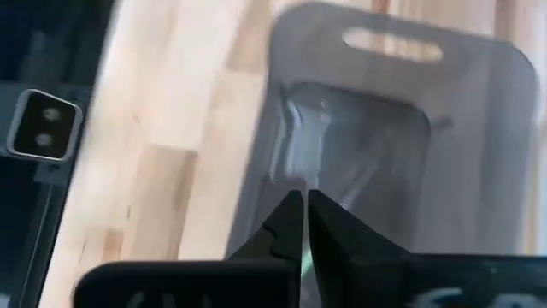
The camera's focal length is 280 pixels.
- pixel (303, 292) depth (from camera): 20.3 cm
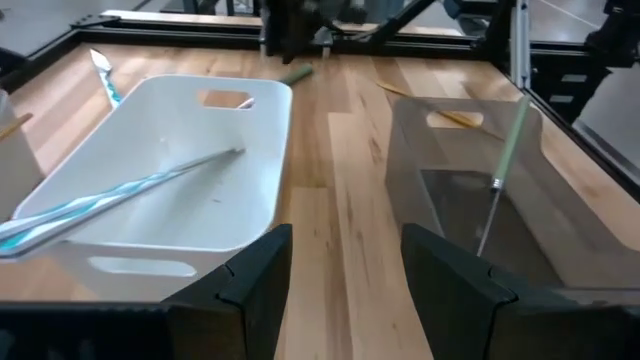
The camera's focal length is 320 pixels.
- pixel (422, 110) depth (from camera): 30.3 cm
